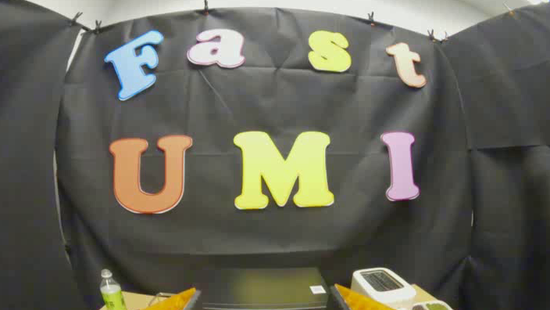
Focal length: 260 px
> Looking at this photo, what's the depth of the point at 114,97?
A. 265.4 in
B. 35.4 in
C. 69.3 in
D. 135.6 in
B
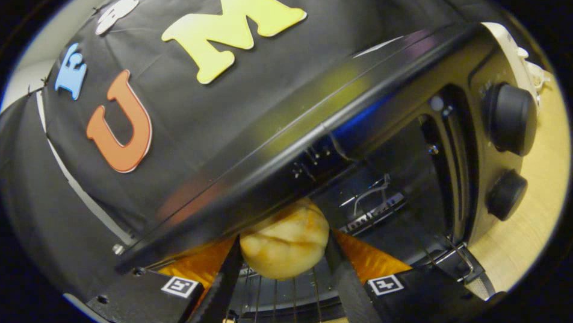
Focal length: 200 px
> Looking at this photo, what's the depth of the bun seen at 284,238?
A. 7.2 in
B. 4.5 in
B
